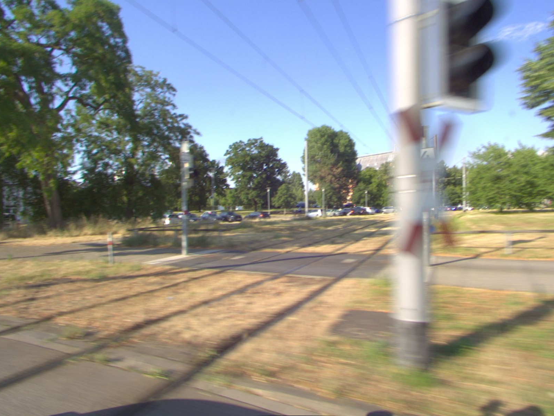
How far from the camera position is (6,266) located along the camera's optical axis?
10.1 m

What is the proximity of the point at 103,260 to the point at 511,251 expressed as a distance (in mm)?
12201

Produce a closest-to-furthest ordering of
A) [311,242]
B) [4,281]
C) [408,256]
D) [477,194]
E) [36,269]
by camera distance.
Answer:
[408,256] < [4,281] < [36,269] < [311,242] < [477,194]

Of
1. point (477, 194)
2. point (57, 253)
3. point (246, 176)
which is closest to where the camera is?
point (57, 253)

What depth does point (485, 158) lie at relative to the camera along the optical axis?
39.1 meters

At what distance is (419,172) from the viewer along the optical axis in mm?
3046

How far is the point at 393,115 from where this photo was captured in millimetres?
3165

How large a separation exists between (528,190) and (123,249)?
4116cm

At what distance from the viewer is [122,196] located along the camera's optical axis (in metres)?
26.0

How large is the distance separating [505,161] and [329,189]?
40.1 metres

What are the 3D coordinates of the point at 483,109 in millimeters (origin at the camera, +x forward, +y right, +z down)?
(2912, 1821, -829)

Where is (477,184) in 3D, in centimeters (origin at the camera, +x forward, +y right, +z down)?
(4019, 2446, -273)

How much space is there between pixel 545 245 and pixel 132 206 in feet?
86.6

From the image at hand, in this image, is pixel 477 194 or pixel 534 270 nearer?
pixel 534 270

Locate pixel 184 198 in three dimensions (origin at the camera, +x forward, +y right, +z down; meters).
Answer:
(80.49, -21.40, -2.16)

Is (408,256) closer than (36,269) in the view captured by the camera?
Yes

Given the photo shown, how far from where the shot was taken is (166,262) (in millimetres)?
10627

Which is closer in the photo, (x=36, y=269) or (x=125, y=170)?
(x=36, y=269)

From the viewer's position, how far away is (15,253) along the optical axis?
13752mm

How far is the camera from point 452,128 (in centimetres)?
328

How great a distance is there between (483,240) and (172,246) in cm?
1263

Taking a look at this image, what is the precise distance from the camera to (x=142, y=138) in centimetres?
2640

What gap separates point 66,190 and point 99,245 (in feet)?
49.6
